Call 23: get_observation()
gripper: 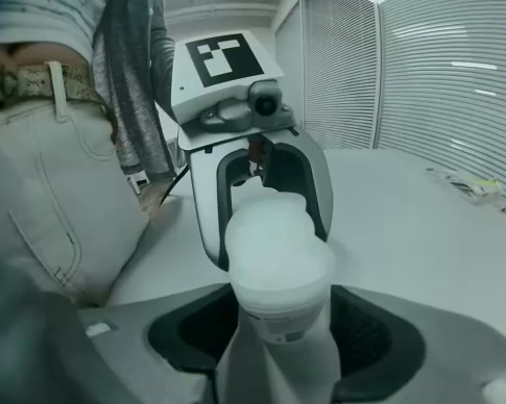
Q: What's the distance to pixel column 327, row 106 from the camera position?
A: 50.5 inches
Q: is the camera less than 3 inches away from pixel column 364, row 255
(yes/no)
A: no
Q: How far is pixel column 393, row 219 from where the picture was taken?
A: 6.9 inches
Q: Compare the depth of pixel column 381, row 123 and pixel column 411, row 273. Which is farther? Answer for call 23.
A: pixel column 381, row 123
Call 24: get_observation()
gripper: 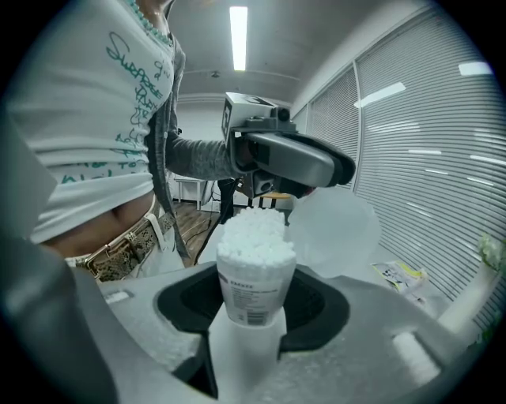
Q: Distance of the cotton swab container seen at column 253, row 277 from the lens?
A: 2.2 inches
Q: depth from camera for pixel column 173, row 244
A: 7.6 inches
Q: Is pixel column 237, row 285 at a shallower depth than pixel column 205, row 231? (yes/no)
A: yes
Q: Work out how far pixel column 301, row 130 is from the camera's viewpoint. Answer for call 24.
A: 78.8 inches
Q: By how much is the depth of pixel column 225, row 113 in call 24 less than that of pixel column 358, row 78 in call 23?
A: 26.2 inches
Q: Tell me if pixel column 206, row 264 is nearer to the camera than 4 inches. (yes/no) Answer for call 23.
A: no
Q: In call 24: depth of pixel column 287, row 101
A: 100.4 inches
